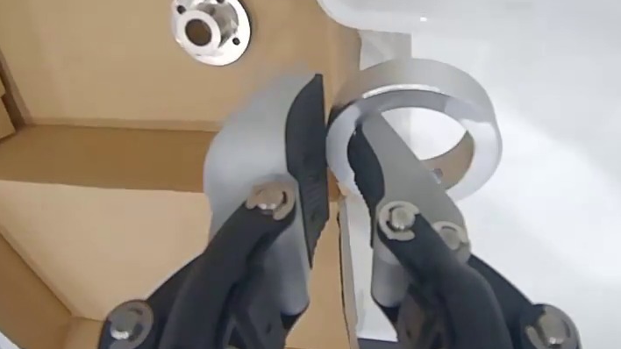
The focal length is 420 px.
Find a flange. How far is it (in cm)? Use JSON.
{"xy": [211, 24], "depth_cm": 26.4}
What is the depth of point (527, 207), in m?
0.313
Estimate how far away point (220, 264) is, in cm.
8.1
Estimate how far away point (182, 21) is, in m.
0.267
